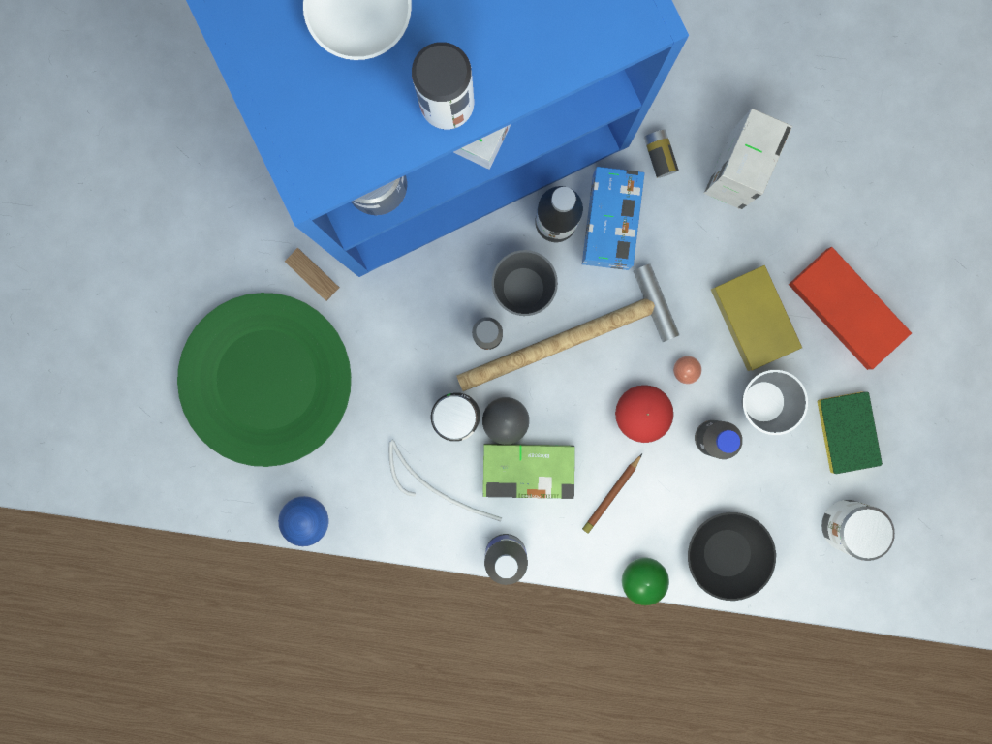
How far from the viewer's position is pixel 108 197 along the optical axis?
1908mm

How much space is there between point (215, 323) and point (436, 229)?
13.42 inches

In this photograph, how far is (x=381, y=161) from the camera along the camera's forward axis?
4.284 ft

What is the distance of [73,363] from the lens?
1905mm

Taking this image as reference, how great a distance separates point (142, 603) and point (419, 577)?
0.569 m

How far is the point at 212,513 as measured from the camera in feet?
6.241

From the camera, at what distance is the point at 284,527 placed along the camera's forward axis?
72.47 inches

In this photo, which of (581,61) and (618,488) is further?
(618,488)

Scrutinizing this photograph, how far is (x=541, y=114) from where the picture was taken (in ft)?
5.247

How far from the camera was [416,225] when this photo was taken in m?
1.891

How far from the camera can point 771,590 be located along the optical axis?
74.78 inches

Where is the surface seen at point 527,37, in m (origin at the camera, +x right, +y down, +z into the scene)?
(0.031, -0.329, 1.307)

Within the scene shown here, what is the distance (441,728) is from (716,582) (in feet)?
3.371

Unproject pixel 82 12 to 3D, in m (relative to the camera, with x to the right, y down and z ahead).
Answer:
(-0.593, -0.517, 1.912)

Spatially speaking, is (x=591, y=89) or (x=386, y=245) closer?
(x=591, y=89)

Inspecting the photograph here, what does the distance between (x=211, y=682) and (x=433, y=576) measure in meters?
0.502

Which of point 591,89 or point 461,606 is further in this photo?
point 461,606

